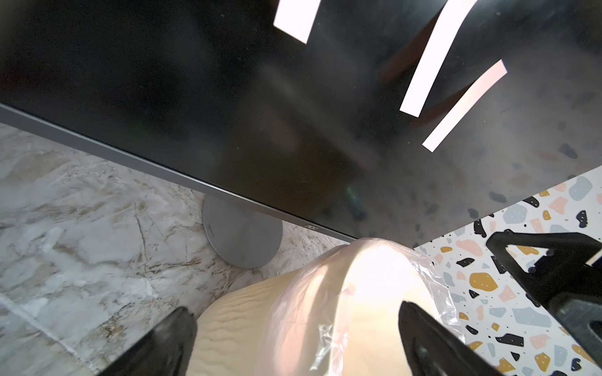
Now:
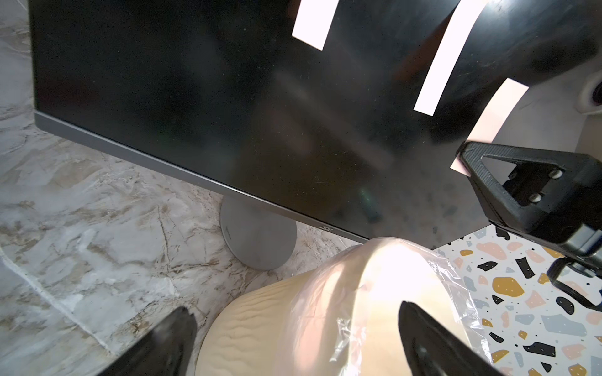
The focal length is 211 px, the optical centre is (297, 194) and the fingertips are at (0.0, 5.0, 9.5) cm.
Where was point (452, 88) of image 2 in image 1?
[438, 89]
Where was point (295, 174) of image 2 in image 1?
[280, 173]
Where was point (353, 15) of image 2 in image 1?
[340, 8]
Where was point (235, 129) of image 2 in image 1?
[217, 125]
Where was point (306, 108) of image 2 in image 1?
[292, 104]
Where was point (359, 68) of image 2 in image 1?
[346, 65]
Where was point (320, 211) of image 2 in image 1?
[306, 210]
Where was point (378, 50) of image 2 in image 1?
[365, 47]
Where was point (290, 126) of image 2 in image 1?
[275, 122]
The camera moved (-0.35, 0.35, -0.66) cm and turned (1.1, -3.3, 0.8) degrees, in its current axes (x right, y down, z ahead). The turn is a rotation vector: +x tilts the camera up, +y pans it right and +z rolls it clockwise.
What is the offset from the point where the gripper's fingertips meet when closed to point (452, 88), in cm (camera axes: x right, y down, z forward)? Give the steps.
In image 1: (438, 89)
Lens distortion: small
Corrected for the turn = (438, 89) rotated by (-1.1, 3.3, -0.8) degrees = (453, 88)
Disparity in x = 453 - 452 = 1 px, too small to triangulate
Depth ≈ 17.6 cm
Right of the camera ≈ 13.0 cm
Down from the camera ≈ -8.4 cm
Offset = (right, down, depth) - fingertips = (13.0, -8.4, 17.6) - (0.0, 5.0, 9.5) = (13.0, -13.4, 8.1) cm
Is that point where the fingertips would close? no
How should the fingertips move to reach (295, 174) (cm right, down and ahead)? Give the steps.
In image 1: (280, 173)
Lens distortion: small
Corrected for the turn = (280, 173) rotated by (-1.1, 3.3, -0.8) degrees = (292, 177)
Disparity in x = 292 - 295 = -3 px, too small to triangulate
Depth ≈ 22.8 cm
Right of the camera = (x - centre x) * depth / focal length = (295 - 297) * 22.8 / 211 = -0.2 cm
Down from the camera = (y - centre y) * depth / focal length = (174 - 194) * 22.8 / 211 = -2.2 cm
Offset = (right, down, depth) - fingertips = (-0.2, -2.2, 22.8) - (0.0, 5.0, 9.5) = (-0.2, -7.2, 13.3) cm
Is that point where the fingertips would close? no
